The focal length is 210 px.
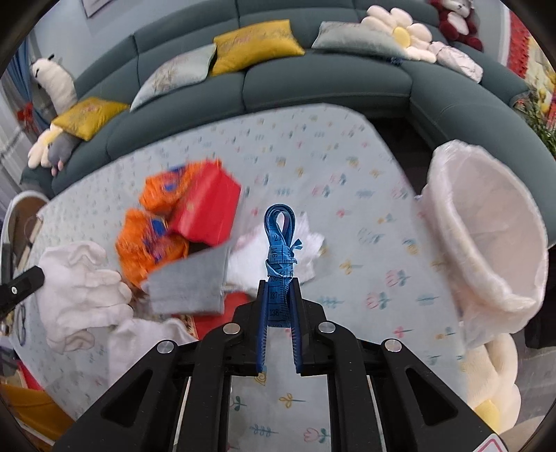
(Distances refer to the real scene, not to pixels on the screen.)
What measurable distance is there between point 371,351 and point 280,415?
13.0cm

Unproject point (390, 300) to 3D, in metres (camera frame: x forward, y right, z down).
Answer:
(0.171, 0.100, 0.061)

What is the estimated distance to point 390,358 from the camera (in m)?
0.058

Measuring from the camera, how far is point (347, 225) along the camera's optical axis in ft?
0.718

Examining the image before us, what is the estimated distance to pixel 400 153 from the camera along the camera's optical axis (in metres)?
0.878

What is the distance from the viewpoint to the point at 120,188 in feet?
1.117

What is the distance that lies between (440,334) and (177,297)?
0.233 metres

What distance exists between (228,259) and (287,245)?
67mm

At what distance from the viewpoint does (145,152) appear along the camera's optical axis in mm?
395

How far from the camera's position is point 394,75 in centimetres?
60.0

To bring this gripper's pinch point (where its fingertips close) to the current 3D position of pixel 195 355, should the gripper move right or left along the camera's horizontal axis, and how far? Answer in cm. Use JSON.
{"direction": "left", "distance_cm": 3.2}

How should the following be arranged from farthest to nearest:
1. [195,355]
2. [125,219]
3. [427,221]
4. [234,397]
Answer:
[125,219], [427,221], [234,397], [195,355]

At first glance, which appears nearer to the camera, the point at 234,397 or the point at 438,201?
the point at 234,397

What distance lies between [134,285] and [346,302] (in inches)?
9.20

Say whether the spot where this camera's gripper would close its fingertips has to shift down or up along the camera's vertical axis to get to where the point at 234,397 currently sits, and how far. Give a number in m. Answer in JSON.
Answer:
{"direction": "down", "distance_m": 0.107}

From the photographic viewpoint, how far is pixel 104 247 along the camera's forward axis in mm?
265

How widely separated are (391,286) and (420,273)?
3.5 centimetres

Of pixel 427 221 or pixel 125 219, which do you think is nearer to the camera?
pixel 427 221

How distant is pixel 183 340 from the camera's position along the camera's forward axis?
125 mm

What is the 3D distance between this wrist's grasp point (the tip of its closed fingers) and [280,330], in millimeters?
66

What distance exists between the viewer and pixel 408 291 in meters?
0.171

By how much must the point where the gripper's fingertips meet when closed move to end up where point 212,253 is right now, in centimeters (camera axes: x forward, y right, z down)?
(3.9, -5.5, -2.1)

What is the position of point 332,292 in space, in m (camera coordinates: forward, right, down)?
(0.186, 0.047, 0.053)

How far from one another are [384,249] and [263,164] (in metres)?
0.194

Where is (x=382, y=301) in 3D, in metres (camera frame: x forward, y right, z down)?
(0.172, 0.093, 0.061)

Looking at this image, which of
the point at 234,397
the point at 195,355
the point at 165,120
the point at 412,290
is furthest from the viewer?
the point at 165,120

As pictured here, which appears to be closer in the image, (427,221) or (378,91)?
(427,221)
